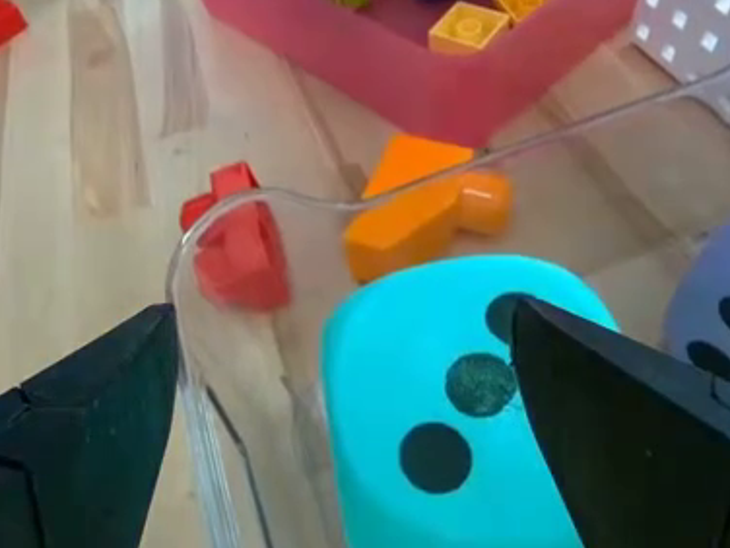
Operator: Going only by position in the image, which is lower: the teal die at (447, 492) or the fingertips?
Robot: the teal die at (447, 492)
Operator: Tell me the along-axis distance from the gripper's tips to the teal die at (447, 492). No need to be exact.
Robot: about 21 mm
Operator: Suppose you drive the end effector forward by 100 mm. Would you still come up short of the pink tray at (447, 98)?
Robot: yes
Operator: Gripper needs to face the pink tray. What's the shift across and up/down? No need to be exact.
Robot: right by 56 mm, then up by 10 mm
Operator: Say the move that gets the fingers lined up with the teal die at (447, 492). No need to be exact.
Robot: right by 24 mm, then down by 54 mm
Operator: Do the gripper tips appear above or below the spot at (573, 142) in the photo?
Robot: below
